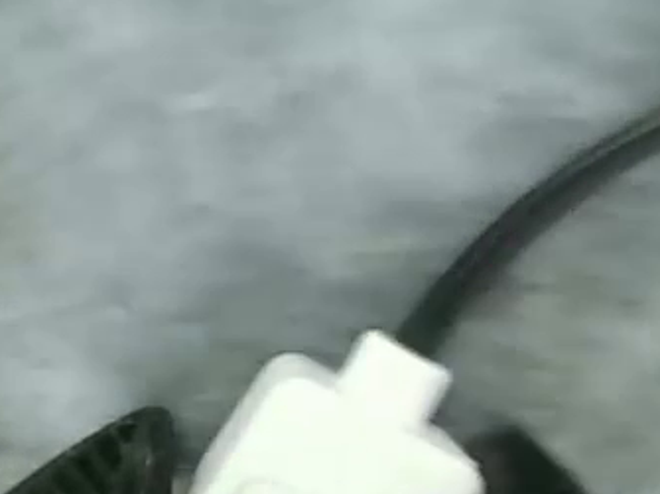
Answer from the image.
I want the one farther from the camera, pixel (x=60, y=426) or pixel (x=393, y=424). pixel (x=60, y=426)
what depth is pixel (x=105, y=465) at 11.0 cm
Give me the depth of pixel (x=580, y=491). 11.0 cm
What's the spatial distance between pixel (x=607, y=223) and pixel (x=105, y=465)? 7.2 cm
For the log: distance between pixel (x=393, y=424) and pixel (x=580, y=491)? 2.4 cm
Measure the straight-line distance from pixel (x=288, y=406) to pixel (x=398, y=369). 1.4 cm
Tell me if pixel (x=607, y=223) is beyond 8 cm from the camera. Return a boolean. true
